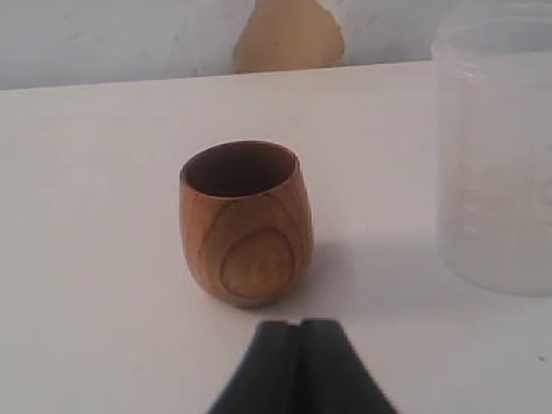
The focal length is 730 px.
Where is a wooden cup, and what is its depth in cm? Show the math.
Location: (244, 223)
Opposite edges: (238, 141), (254, 308)
Size in pixels = √((254 - 238)² + (308 - 141)²) = 168 px
Real size ≈ 9.4 cm
Distance = focal length × real size / size in pixels = 730 × 9.4 / 168 = 40.8 cm
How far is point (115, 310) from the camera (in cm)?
41.5
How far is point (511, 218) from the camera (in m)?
0.383
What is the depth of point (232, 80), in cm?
70.5
